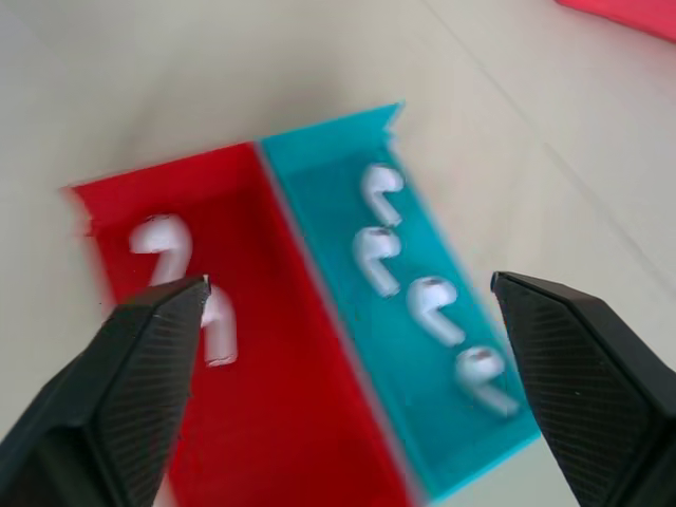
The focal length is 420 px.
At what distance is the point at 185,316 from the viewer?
84 mm

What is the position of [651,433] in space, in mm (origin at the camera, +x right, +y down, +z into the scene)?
(44, 25, 56)

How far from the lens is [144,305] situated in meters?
0.073

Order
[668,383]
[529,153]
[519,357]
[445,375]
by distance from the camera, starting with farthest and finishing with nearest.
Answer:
1. [529,153]
2. [445,375]
3. [519,357]
4. [668,383]

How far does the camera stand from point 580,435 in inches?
2.77

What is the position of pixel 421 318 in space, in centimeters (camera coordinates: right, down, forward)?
(4.2, 3.0, 19.6)

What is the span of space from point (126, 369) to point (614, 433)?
2.96 inches

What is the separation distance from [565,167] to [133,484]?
295mm

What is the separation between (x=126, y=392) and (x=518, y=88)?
12.50 inches

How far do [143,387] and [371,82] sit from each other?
0.248m

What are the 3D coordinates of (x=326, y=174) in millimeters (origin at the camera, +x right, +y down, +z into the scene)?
(-3, -42, 219)

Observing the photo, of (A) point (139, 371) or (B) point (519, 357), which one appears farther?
(B) point (519, 357)

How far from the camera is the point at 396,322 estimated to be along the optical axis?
7.65 inches

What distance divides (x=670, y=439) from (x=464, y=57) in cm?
30.0

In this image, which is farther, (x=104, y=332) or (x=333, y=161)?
(x=333, y=161)

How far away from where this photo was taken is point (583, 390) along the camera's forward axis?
69 millimetres

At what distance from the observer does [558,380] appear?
0.248ft

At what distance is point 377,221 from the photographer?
0.215m

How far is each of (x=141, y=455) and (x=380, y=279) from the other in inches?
5.65

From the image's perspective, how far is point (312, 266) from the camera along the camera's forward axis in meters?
0.189

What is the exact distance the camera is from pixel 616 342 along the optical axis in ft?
0.211

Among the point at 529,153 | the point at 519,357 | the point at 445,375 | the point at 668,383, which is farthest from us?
the point at 529,153

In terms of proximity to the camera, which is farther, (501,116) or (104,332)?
(501,116)
